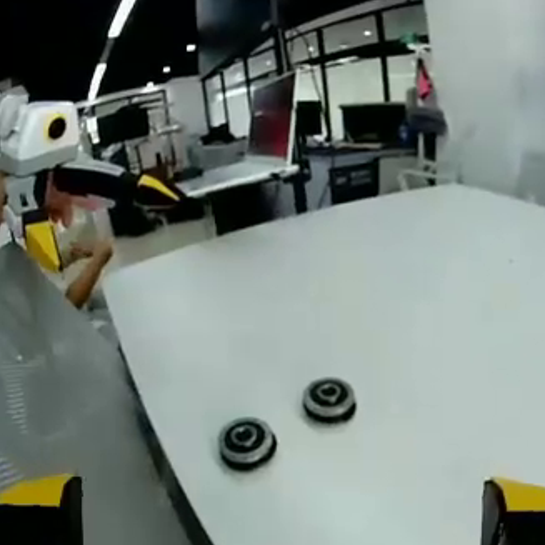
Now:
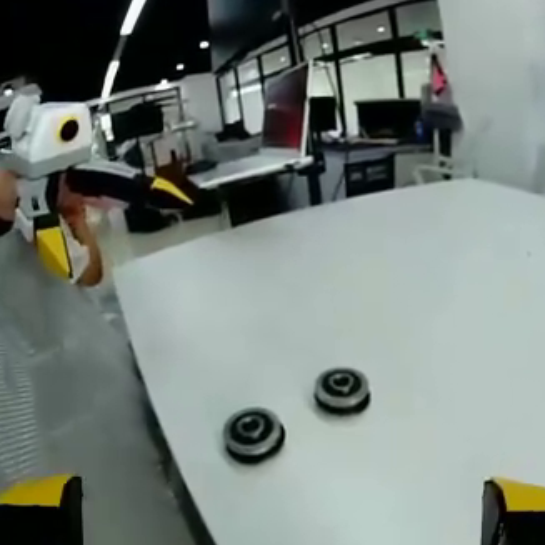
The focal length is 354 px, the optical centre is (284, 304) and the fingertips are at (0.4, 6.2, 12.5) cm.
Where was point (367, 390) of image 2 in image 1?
[353, 400]
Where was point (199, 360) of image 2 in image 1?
[190, 370]
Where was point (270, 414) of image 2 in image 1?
[262, 423]
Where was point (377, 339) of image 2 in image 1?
[362, 348]
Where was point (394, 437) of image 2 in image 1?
[381, 445]
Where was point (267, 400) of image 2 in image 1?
[258, 410]
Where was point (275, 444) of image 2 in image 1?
[268, 452]
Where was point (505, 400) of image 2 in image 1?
[489, 406]
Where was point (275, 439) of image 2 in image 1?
[267, 447]
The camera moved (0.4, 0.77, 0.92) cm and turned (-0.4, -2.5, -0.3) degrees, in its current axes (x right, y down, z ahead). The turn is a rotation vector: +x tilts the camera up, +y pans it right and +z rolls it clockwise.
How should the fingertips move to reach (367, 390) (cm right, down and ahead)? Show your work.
Same point in image 1: (353, 400)
Lens distortion: small
Without the rotation = (353, 400) rotated by (0.4, 2.5, 0.3) degrees = (369, 399)
Disparity in y = 399 - 390 = 9 px, too small to triangulate
Depth by eye: about 25.0 cm
Right of the camera: about 6.1 cm
Down from the camera: about 6.4 cm
Offset = (right, down, depth) - fingertips = (6.1, 6.4, 25.0) - (0.4, 6.2, 12.5) = (5.7, 0.2, 12.5) cm
Would closing now pinch that exact spot? no
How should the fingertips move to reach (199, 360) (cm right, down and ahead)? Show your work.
Same point in image 1: (190, 370)
Lens distortion: small
Without the rotation = (190, 370) rotated by (0.4, 2.5, 0.3) degrees = (206, 366)
Disparity in x = 206 - 199 = 7 px, too small to triangulate
Depth by eye: about 32.6 cm
Right of the camera: about -8.1 cm
Down from the camera: about 5.4 cm
Offset = (right, down, depth) - fingertips = (-8.1, 5.4, 32.6) - (0.4, 6.2, 12.5) = (-8.5, -0.8, 20.1) cm
Would closing now pinch that exact spot? no
